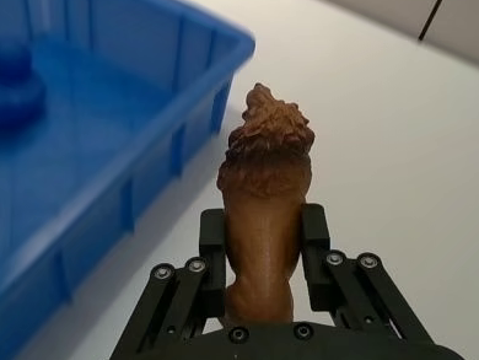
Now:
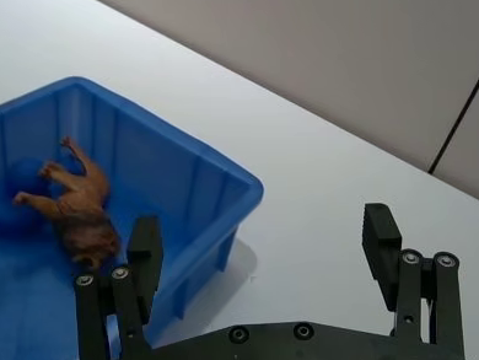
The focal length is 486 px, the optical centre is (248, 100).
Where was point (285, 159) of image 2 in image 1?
[272, 31]
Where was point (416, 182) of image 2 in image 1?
[406, 48]
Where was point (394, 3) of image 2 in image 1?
out of view
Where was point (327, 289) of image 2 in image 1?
[324, 146]
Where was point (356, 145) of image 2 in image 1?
[344, 17]
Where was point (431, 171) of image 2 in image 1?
[422, 37]
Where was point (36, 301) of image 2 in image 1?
[26, 171]
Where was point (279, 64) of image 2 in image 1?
out of view
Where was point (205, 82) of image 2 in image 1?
out of view
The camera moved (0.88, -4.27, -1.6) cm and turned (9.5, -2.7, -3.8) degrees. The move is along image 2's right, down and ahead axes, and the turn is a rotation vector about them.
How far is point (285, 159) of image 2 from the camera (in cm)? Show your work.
In image 1: (272, 31)
Lens distortion: small
Corrected for the turn = (272, 31) rotated by (-9.5, 2.7, 3.8) degrees = (297, 114)
Shift in y = 114 - 159 = -45 px
Pixels from centre = 114 - 100 = 14 px
Depth = (focal length * move down - pixels from centre * move ahead) / shift = (486 * (-4.27) - 14 * (-1.6)) / (-45) = (-2075.22 - (-22.4)) / (-45) = -2052.82 / (-45) = 45.6 cm
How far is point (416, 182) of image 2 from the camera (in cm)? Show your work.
In image 1: (406, 48)
Lens distortion: small
Corrected for the turn = (406, 48) rotated by (-9.5, 2.7, 3.8) degrees = (432, 140)
Shift in y = 140 - 182 = -42 px
Pixels from centre = 140 - 100 = 40 px
Depth = (focal length * move down - pixels from centre * move ahead) / shift = (486 * (-4.27) - 40 * (-1.6)) / (-42) = (-2075.22 - (-64)) / (-42) = -2011.22 / (-42) = 47.9 cm
